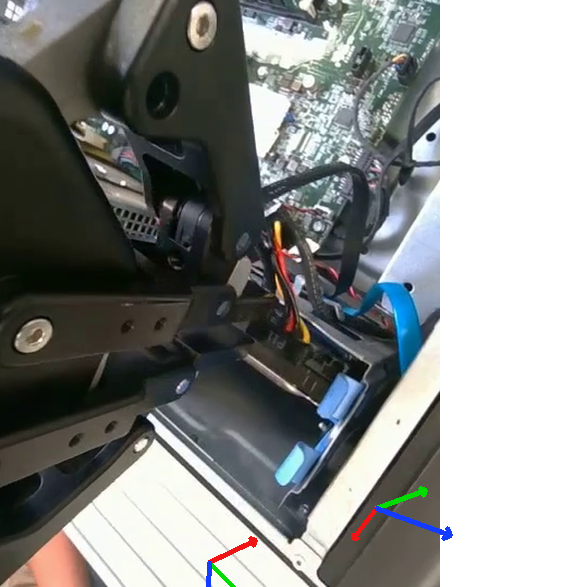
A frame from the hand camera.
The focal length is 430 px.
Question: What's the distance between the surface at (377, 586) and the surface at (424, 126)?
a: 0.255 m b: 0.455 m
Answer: a

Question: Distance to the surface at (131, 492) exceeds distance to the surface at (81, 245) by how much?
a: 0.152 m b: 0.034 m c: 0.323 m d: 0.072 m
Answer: c

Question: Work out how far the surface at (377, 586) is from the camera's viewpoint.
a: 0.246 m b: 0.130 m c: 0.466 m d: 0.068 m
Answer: b

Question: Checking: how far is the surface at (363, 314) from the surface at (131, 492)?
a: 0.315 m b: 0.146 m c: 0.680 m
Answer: a

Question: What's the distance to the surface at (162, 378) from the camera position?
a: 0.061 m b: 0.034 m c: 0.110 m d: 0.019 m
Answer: c

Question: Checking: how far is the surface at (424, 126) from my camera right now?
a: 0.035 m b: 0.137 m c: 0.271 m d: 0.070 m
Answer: c

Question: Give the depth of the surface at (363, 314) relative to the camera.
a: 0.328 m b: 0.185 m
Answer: b

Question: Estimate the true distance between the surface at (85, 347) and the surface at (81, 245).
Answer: 0.018 m

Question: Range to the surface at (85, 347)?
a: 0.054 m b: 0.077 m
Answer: b

